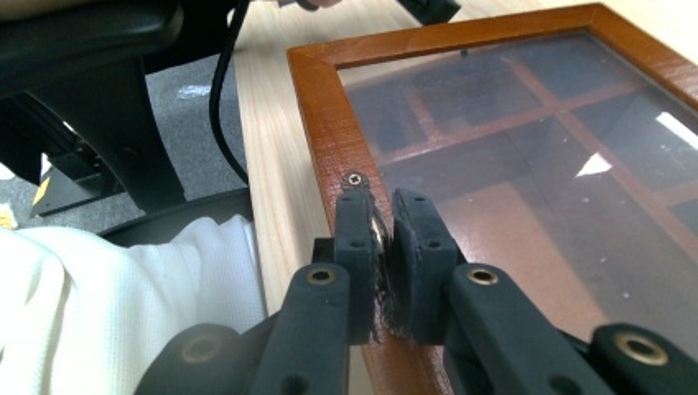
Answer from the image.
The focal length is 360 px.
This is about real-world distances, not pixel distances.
Operator: how far the point at column 28, row 142 from the point at column 241, row 218
Robot: 123.3 centimetres.
Operator: How far do you reckon the point at column 499, row 278 is from the point at column 22, row 114?
Robot: 145.0 centimetres.
Operator: Tell me how far it is between the point at column 74, row 99 and the point at column 283, row 99.
Robot: 20.1 centimetres.
Operator: The point at column 28, row 142 and the point at column 283, row 99: which is further from the camera?
Robot: The point at column 28, row 142.
